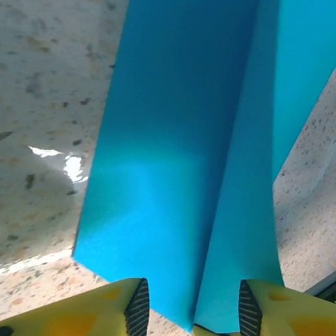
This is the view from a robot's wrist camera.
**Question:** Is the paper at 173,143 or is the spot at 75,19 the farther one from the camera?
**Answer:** The paper at 173,143, it's more distant.

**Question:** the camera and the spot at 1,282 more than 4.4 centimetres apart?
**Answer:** Yes.

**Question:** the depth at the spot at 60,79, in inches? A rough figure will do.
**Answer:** It's about 3 inches away.

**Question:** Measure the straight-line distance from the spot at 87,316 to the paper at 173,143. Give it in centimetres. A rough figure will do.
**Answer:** I'd say 6 centimetres.

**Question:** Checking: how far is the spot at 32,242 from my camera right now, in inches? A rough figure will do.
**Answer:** The camera is 4 inches from the spot at 32,242.

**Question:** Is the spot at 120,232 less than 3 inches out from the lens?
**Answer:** No.

